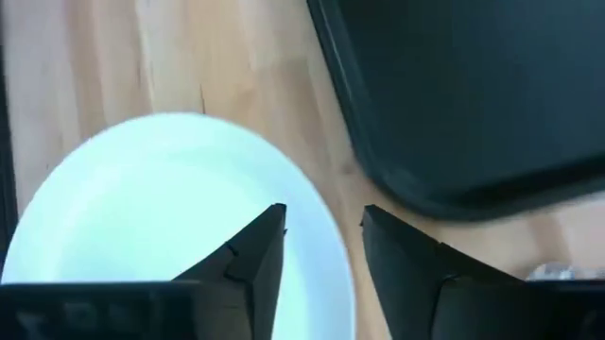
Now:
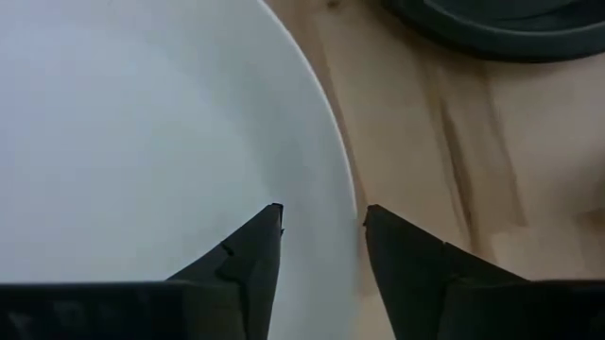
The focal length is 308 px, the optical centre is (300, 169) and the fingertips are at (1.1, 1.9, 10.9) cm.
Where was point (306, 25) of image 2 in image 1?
[331, 182]
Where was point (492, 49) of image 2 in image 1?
[439, 215]
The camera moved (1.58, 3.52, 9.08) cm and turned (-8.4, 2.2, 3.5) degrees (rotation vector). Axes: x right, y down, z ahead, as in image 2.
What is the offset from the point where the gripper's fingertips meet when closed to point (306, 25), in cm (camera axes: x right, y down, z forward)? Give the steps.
Match in image 1: (331, 182)
Lens distortion: small
Corrected for the turn = (331, 182) rotated by (8.4, -2.2, -3.5) degrees = (319, 135)
Disparity in y = 135 - 25 = 110 px
Pixels from centre = 135 - 169 = -34 px
Depth = (focal length * move down - pixels from centre * move ahead) / disparity = (308 * 3.52 - (-34) * 9.08) / 110 = (1084.16 - (-308.72)) / 110 = 1392.88 / 110 = 12.7 cm
Right of the camera = (x - centre x) * depth / focal length = (306 - 300) * 12.7 / 308 = 0.2 cm
Down from the camera = (y - centre y) * depth / focal length = (25 - 169) * 12.7 / 308 = -5.9 cm
From the fingertips = (right, down, depth) - fingertips = (0.2, -5.9, 12.7) - (1.1, 1.9, 10.9) = (-0.9, -7.8, 1.8) cm
Between the fingers? no
